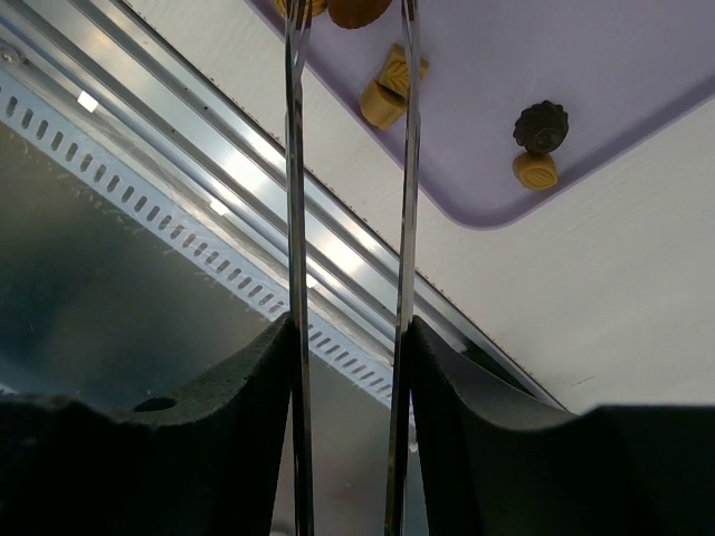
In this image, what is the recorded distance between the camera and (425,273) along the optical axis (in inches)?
13.07

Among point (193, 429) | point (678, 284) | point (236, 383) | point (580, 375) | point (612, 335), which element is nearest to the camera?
point (193, 429)

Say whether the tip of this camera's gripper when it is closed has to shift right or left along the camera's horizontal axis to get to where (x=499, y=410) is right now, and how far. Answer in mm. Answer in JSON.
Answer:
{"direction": "right", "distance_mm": 27}

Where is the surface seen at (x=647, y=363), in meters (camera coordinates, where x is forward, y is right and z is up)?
(0.357, 0.238, -0.079)

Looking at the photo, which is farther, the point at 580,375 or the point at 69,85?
the point at 580,375

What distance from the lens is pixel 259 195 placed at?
31.1 centimetres

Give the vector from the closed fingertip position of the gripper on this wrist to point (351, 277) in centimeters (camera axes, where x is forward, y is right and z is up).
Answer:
(19.4, -0.3, 1.0)

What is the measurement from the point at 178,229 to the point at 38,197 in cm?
11.2

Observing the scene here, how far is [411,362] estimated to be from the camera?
0.125m

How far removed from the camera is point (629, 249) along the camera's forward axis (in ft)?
0.975

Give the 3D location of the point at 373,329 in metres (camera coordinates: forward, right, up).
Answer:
(0.373, 0.012, -0.053)

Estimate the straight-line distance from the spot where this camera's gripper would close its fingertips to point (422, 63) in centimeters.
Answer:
16.1

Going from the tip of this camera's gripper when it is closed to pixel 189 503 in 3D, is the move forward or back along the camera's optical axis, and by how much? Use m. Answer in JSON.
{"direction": "back", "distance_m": 0.092}

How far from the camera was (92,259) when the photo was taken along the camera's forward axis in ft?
1.195

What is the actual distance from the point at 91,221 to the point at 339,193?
202mm

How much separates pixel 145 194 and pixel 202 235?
0.162ft

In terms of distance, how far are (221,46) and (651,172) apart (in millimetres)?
268

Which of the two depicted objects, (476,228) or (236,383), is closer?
(236,383)

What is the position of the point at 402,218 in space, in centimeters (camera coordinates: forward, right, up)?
(30.3, 3.0, 3.4)

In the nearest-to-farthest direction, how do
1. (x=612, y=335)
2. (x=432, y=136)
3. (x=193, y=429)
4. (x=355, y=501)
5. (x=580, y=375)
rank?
(x=193, y=429), (x=432, y=136), (x=612, y=335), (x=580, y=375), (x=355, y=501)

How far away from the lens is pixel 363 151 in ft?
0.921

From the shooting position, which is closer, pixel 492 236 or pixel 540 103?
pixel 540 103

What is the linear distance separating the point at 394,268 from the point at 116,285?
0.796 ft

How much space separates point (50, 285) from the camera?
389 mm

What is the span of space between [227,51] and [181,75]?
0.114 feet

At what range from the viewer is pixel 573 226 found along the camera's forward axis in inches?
11.49

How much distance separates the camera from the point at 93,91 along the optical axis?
0.280 m
